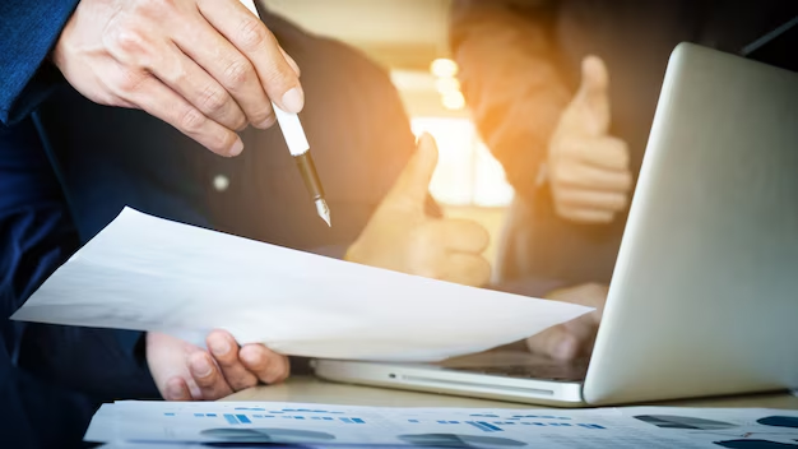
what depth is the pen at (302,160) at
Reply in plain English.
About 46.7 centimeters.
